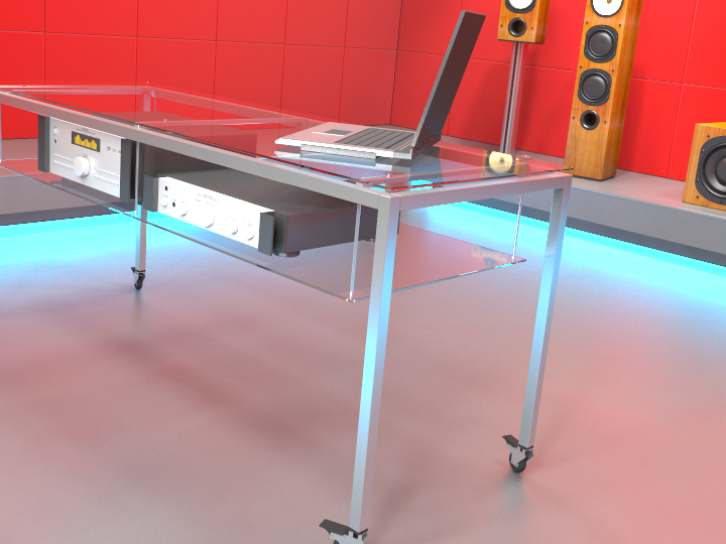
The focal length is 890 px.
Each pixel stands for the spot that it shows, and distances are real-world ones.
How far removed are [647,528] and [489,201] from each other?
3170 mm

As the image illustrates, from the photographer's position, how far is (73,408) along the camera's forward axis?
211 centimetres

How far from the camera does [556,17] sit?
5.08 m

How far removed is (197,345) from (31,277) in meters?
0.82

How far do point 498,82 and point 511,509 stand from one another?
3951 mm

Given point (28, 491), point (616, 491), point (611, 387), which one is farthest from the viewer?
point (611, 387)

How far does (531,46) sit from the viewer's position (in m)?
5.21

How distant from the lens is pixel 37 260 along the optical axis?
321 centimetres

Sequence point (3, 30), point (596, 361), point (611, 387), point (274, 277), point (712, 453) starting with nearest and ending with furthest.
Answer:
1. point (712, 453)
2. point (611, 387)
3. point (596, 361)
4. point (274, 277)
5. point (3, 30)

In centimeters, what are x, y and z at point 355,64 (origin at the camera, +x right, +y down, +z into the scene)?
(-5, -133, 568)

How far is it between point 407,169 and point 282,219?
268 millimetres

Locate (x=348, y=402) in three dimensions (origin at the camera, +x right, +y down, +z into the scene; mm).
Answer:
(-37, 330, 2279)

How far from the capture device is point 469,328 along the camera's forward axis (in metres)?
2.90

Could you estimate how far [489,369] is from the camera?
2.58 metres

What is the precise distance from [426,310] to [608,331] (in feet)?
2.00

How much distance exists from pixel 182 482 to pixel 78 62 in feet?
10.0

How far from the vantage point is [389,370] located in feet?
8.23

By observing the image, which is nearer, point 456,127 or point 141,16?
point 141,16

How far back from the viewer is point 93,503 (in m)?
1.73

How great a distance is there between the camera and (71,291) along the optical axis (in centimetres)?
292

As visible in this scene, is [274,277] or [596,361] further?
[274,277]

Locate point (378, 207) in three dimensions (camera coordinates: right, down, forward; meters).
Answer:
(0.03, -0.10, 1.43)

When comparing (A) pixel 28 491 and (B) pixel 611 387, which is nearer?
(A) pixel 28 491
